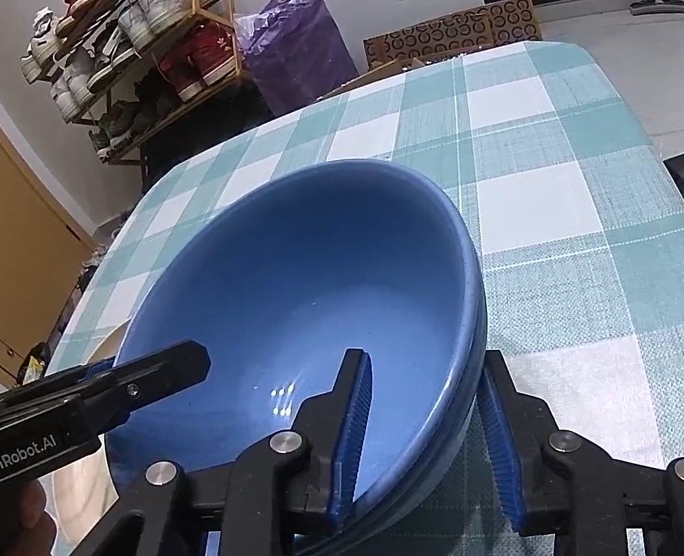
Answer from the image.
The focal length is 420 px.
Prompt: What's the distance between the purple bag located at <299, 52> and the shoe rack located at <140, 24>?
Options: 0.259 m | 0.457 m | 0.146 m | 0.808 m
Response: 0.457 m

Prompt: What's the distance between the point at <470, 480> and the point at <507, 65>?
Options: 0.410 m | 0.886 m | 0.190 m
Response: 0.410 m

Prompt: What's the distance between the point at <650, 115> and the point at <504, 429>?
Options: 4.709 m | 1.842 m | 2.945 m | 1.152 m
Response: 1.152 m

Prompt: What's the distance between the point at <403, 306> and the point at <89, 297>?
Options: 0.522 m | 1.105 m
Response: 0.522 m

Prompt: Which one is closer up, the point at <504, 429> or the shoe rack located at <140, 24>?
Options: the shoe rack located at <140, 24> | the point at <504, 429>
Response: the point at <504, 429>

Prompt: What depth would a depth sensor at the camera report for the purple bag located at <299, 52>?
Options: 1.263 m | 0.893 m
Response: 0.893 m

